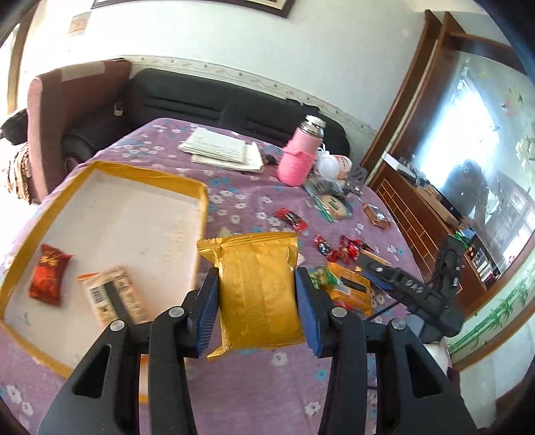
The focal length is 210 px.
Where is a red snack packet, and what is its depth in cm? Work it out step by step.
Position in the image: (288, 216)
Opposite edges: (279, 210), (304, 229)
Apparent size = √((304 - 279)² + (229 - 210)²) = 31 px
True size ≈ 6.4 cm
Distance from the camera = focal length × true size / apparent size = 210 × 6.4 / 31 = 43.4 cm
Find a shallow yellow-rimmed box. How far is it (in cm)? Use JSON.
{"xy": [140, 219], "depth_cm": 27.6}
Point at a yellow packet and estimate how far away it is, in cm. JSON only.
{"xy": [259, 315], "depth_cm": 10.0}
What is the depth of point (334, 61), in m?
1.256
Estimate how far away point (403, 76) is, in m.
1.231
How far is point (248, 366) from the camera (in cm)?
18.4
